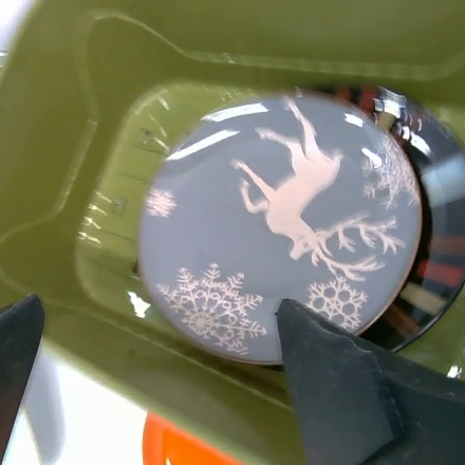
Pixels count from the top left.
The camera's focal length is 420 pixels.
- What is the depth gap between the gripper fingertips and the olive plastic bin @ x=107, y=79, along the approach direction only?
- 29.7 centimetres
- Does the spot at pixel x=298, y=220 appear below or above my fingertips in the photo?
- Above
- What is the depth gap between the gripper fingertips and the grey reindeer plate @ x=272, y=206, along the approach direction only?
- 14.8 centimetres
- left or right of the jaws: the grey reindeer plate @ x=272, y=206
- Right
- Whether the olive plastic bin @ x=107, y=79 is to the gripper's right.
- No
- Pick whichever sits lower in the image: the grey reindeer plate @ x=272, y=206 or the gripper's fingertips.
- The gripper's fingertips
